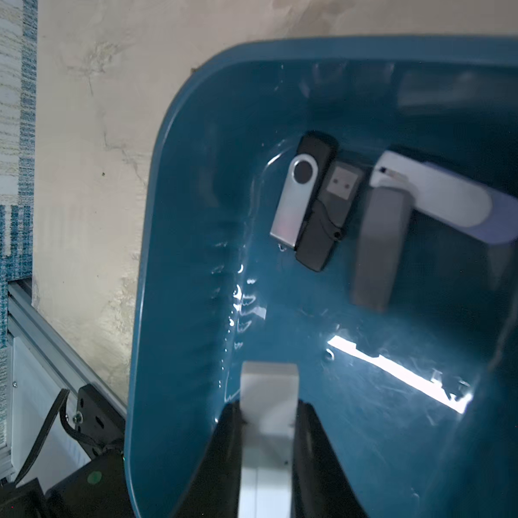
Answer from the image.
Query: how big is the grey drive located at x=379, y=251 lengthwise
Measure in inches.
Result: Approximately 2.1 inches.
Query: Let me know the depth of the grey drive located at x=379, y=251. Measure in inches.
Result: Somewhere near 5.3 inches.
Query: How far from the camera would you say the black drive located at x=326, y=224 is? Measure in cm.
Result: 14.9 centimetres, roughly.
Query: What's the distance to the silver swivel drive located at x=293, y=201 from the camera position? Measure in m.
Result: That's 0.155 metres.
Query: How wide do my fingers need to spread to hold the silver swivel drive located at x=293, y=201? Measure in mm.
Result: Just about 18 millimetres.
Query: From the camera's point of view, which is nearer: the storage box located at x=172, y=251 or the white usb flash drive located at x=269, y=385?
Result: The white usb flash drive.
